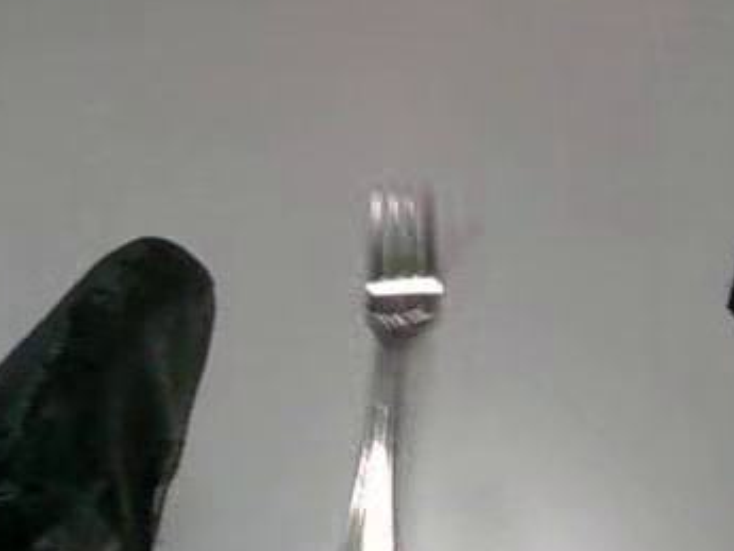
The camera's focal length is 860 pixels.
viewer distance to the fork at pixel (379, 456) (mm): 237
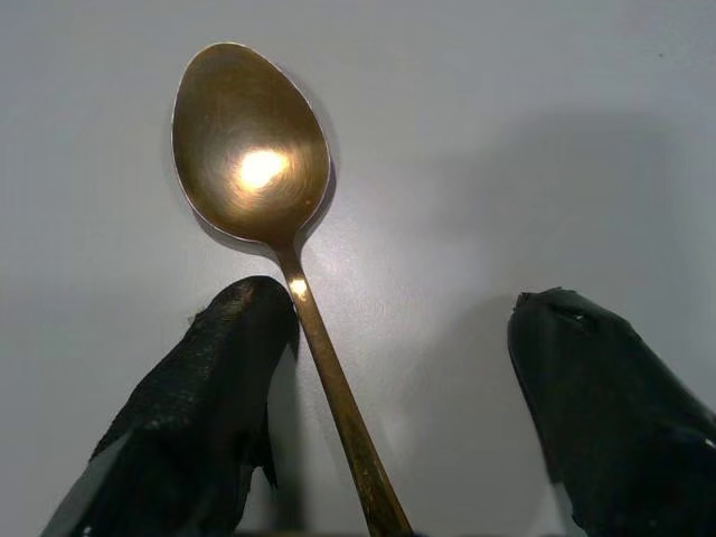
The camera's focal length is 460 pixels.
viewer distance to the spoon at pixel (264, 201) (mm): 110
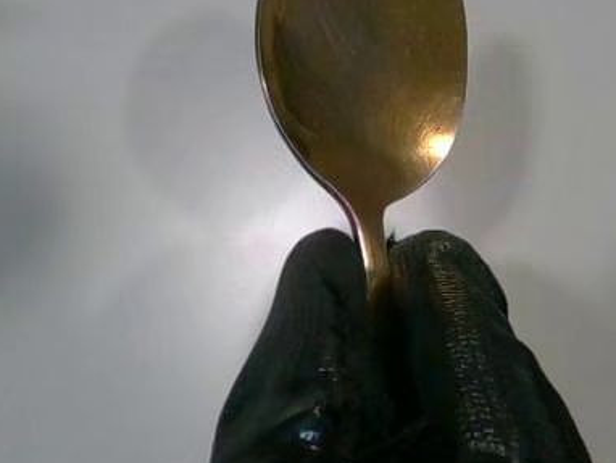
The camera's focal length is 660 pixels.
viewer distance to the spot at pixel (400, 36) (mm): 115
